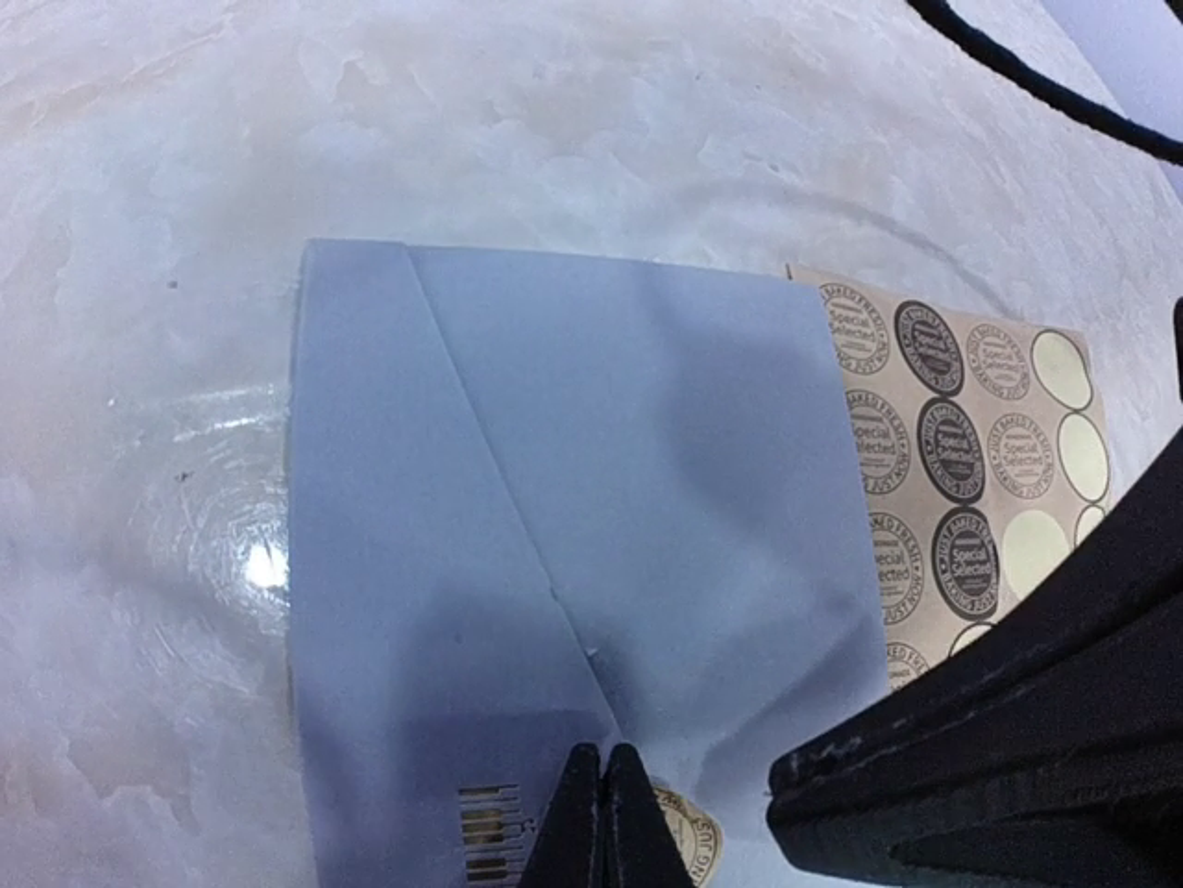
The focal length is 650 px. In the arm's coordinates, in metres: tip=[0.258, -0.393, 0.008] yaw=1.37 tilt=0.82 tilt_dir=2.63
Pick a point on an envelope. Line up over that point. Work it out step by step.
Envelope: at (555, 611)
Going straight down, the gripper lands at: (591, 764)
Error right in the picture ≈ -0.006 m
Error up in the picture ≈ 0.026 m
Picture right, in the arm's axes = (cos(yaw), sin(yaw)) = (cos(1.37), sin(1.37)) = (0.199, 0.980)
Picture up, in the arm's axes = (-sin(yaw), cos(yaw)) = (-0.980, 0.199)
Move = error right · picture right + error up · picture up = -0.006 · (0.199, 0.980) + 0.026 · (-0.980, 0.199) = (-0.027, -0.001) m
Goal = tip + move = (0.258, -0.393) + (-0.027, -0.001) = (0.231, -0.394) m
Length of the move = √((-0.027)² + (-0.001)²) = 0.027 m
Lined up before the move (within 0.02 m)? 0.027 ≥ 0.02, so no
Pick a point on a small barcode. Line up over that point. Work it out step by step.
Small barcode: at (490, 824)
Going straight down, the gripper lands at: (591, 764)
Error right in the picture ≈ -0.016 m
Error up in the picture ≈ -0.009 m
Picture right, in the arm's axes = (cos(yaw), sin(yaw)) = (cos(1.37), sin(1.37)) = (0.199, 0.980)
Picture up, in the arm's axes = (-sin(yaw), cos(yaw)) = (-0.980, 0.199)
Move = error right · picture right + error up · picture up = -0.016 · (0.199, 0.980) + (-0.009) · (-0.980, 0.199) = (0.006, -0.017) m
Goal = tip + move = (0.258, -0.393) + (0.006, -0.017) = (0.264, -0.410) m
Length of the move = √(0.006² + (-0.017)²) = 0.018 m
Lined up before the move (within 0.02 m)? 0.018 < 0.02, so yes
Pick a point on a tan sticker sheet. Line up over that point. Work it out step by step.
Tan sticker sheet: at (943, 444)
Going straight down, the gripper lands at: (591, 764)
Error right in the picture ≈ 0.091 m
Error up in the picture ≈ 0.062 m
Picture right, in the arm's axes = (cos(yaw), sin(yaw)) = (cos(1.37), sin(1.37)) = (0.199, 0.980)
Picture up, in the arm's axes = (-sin(yaw), cos(yaw)) = (-0.980, 0.199)
Move = error right · picture right + error up · picture up = 0.091 · (0.199, 0.980) + 0.062 · (-0.980, 0.199) = (-0.043, 0.102) m
Goal = tip + move = (0.258, -0.393) + (-0.043, 0.102) = (0.215, -0.291) m
Length of the move = √((-0.043)² + 0.102²) = 0.111 m
Lined up before the move (within 0.02 m)? 0.111 ≥ 0.02, so no
